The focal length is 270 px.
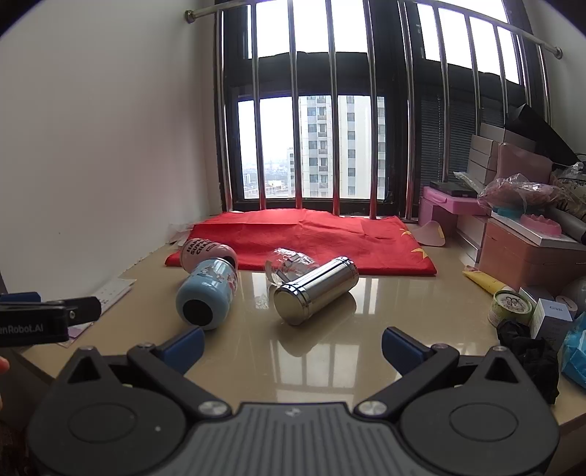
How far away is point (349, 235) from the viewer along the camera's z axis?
26.96 inches

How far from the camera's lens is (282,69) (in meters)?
0.75

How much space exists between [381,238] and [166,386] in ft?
2.34

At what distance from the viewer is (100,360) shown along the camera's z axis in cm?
6.7

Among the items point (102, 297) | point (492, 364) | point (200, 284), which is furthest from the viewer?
point (102, 297)

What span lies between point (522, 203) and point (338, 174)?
0.58m

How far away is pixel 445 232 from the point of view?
727 millimetres

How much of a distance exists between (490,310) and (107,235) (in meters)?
0.80

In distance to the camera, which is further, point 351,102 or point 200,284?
point 351,102

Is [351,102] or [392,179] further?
[392,179]

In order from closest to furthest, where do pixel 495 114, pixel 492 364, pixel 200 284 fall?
1. pixel 492 364
2. pixel 200 284
3. pixel 495 114

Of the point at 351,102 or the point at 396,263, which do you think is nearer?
the point at 396,263

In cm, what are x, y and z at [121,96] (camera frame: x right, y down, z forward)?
(-43.9, -42.7, 49.0)

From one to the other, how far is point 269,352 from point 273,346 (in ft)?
0.04

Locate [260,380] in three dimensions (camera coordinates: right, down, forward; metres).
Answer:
(-0.040, 0.137, 0.300)

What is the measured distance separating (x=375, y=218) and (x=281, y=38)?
2.423 ft

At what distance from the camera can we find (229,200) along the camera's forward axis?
951 millimetres

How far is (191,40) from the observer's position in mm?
711

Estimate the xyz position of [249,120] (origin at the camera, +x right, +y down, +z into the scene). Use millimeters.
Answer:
(-169, -546, 923)

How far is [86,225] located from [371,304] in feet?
1.97

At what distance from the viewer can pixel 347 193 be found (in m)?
0.93

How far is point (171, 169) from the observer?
0.78 m

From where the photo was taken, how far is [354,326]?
15.28 inches
